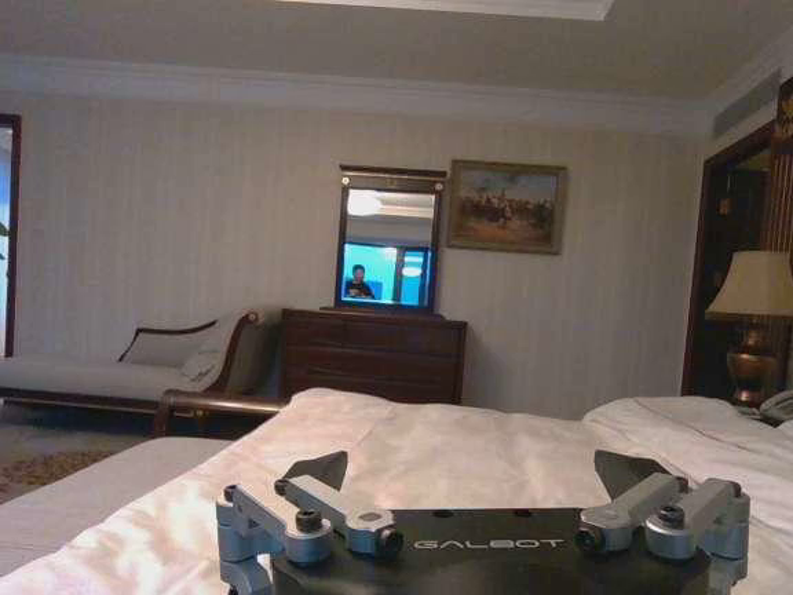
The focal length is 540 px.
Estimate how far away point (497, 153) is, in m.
3.653
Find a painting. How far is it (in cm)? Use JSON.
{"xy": [505, 205], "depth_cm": 366.8}
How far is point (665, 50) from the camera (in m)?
2.964
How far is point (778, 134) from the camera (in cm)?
272.5
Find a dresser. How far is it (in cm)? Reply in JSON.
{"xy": [393, 357], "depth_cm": 326.7}
